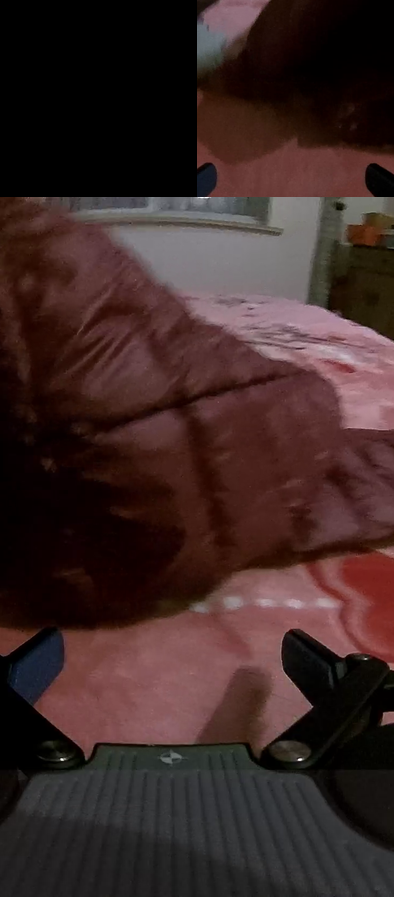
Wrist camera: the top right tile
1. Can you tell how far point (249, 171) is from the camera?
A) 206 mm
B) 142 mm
A)
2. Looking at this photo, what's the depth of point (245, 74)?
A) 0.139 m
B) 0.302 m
B)
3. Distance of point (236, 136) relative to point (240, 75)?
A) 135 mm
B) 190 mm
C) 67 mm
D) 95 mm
D)
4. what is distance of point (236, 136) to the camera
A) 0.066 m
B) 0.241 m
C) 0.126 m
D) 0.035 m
B)
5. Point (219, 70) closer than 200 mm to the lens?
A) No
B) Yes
A)
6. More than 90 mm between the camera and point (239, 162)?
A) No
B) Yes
B)
